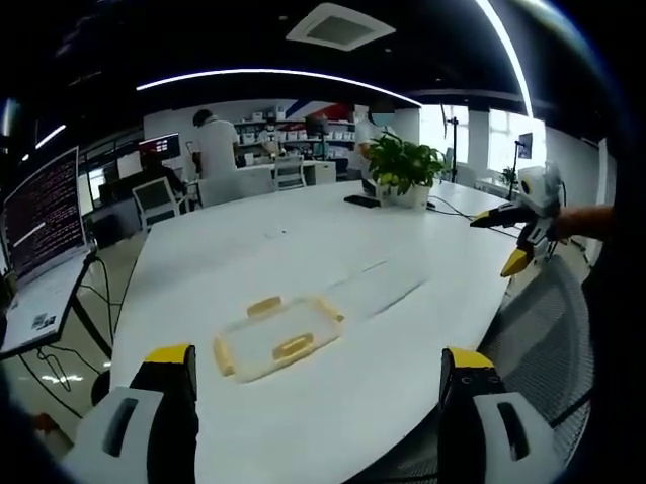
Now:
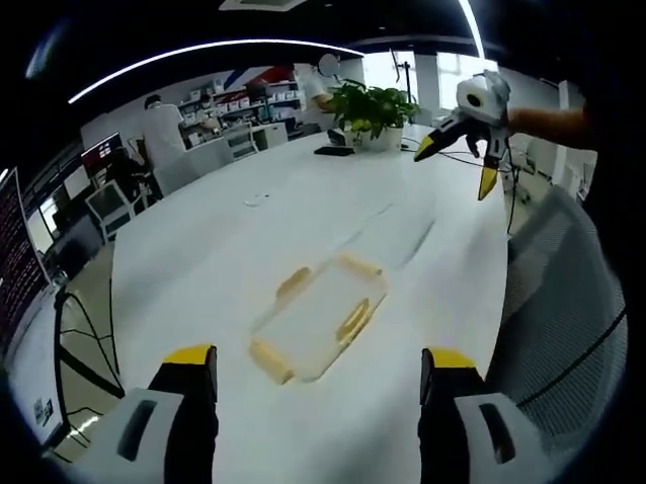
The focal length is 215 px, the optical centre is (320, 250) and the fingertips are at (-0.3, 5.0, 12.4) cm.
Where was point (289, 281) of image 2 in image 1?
[259, 304]
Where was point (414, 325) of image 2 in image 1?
[351, 370]
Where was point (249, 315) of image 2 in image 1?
[224, 320]
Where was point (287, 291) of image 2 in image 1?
[256, 311]
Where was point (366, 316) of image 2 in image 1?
[308, 348]
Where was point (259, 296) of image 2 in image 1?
[239, 309]
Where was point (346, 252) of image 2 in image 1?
[321, 295]
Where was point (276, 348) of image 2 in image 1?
[229, 348]
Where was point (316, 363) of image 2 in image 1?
[254, 369]
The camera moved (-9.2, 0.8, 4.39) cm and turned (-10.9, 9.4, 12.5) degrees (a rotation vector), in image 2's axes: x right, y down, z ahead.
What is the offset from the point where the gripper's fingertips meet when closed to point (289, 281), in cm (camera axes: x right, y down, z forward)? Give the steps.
In image 1: (259, 304)
Lens distortion: small
With the camera's turn undone = (259, 304) rotated by (10.9, -9.4, -12.5) degrees = (231, 280)
Disparity in x = 231 - 289 = -58 px
Pixels from centre = 231 - 320 = -89 px
Depth = (focal length · move right - pixels from centre · move ahead) / disparity = (215 · (-9.2) - (-89) · 4.39) / (-58) = (-1978 - (-390.71)) / (-58) = -1587.29 / (-58) = 27.4 cm
Right of the camera ≈ -4.1 cm
Down from the camera ≈ 4.1 cm
Offset = (right, down, depth) - fingertips = (-4.1, 4.1, 27.4) - (-0.3, 5.0, 12.4) = (-3.8, -0.9, 15.0) cm
Between the fingers? no
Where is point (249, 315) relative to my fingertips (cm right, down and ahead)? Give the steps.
In image 1: (224, 320)
Lens distortion: too large to triangulate
Depth ≈ 27.2 cm
Right of the camera ≈ -9.6 cm
Down from the camera ≈ 8.8 cm
Offset = (right, down, depth) - fingertips = (-9.6, 8.8, 27.2) - (-0.3, 5.0, 12.4) = (-9.3, 3.8, 14.8) cm
Between the fingers? no
